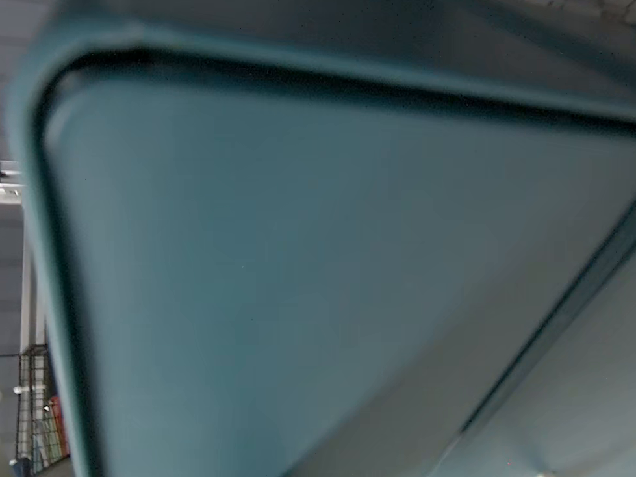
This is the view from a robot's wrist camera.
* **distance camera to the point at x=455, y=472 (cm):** 10.5
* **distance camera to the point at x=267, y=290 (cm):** 5.5
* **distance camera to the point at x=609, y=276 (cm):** 7.3
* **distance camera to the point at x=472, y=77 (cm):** 5.1
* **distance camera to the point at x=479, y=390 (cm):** 8.4
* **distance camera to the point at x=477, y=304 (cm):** 6.9
